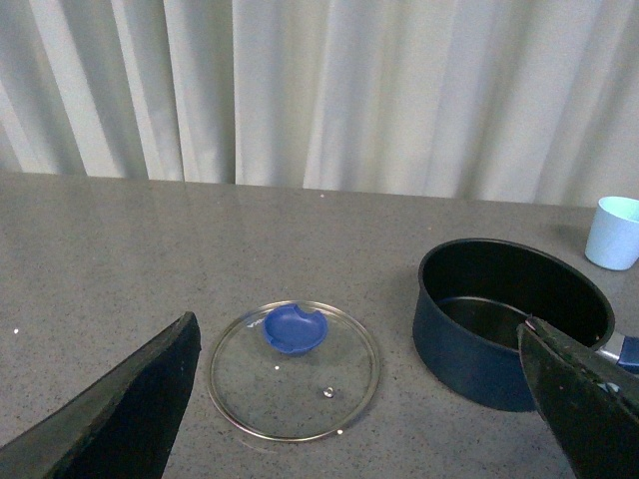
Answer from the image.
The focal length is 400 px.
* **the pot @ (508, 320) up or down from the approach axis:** Down.
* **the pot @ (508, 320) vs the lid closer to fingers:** The lid.
